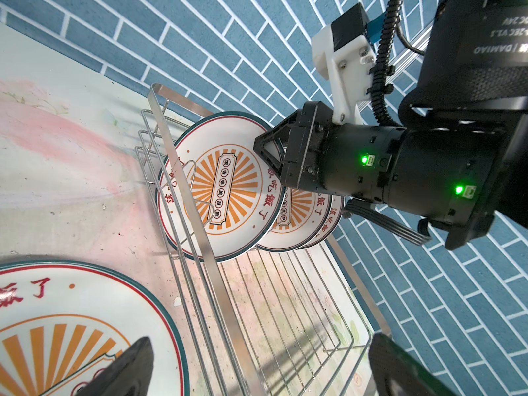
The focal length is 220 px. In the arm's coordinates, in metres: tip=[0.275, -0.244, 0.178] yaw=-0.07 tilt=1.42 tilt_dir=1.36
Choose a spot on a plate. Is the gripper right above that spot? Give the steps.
Plate: at (48, 319)
Where the gripper would land: below the picture
Error right in the picture ≈ -0.075 m
Error up in the picture ≈ 0.050 m
Picture right, in the arm's axes = (cos(yaw), sin(yaw)) = (cos(-0.07), sin(-0.07)) = (0.998, -0.070)
Picture up, in the arm's axes = (-sin(yaw), cos(yaw)) = (0.070, 0.998)
Move = error right · picture right + error up · picture up = -0.075 · (0.998, -0.070) + 0.050 · (0.070, 0.998) = (-0.071, 0.055) m
New position = tip + move = (0.275, -0.244) + (-0.071, 0.055) = (0.204, -0.189) m
Length of the move = √((-0.071)² + 0.055²) = 0.090 m
Lined up (within 0.02 m)? 0.090 ≥ 0.02, so no
